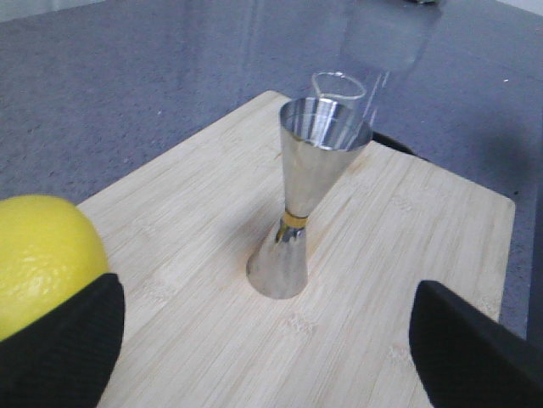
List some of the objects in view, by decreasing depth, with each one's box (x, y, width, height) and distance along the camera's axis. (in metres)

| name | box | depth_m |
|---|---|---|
| wooden cutting board | [80, 92, 434, 316] | 0.288 |
| silver metal jigger | [247, 98, 125, 201] | 0.228 |
| yellow lemon | [0, 195, 109, 145] | 0.184 |

